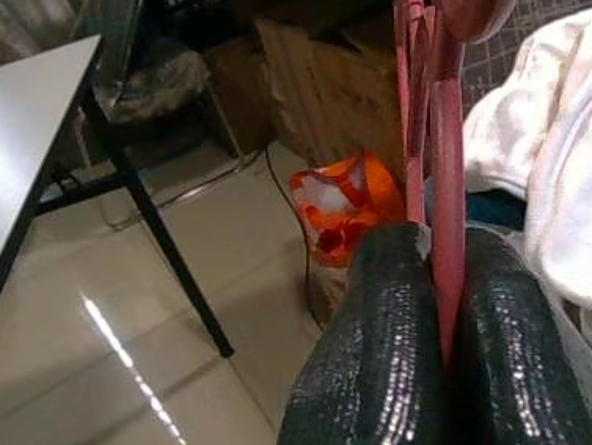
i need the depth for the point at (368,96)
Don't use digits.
one hundred twenty-two centimetres

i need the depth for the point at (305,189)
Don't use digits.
one hundred twenty-nine centimetres

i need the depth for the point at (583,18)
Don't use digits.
thirty-three centimetres

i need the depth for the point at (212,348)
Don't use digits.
one hundred forty-two centimetres

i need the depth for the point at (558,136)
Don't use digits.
twenty-six centimetres

